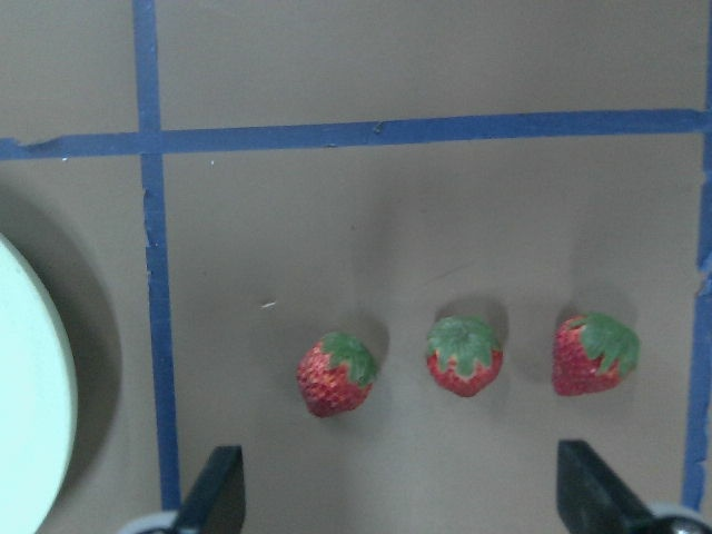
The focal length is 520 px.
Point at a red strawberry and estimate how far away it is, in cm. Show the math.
Location: (596, 349)
Edges: (595, 313), (595, 392)
Size in pixels = 392 − 313 = 79 px
Physical size ≈ 3.1 cm
Distance = focal length × physical size ÷ size in pixels = 520 × 3.1 ÷ 79 = 20.4 cm
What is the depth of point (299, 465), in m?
0.24
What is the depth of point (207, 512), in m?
0.11
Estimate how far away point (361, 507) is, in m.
0.24
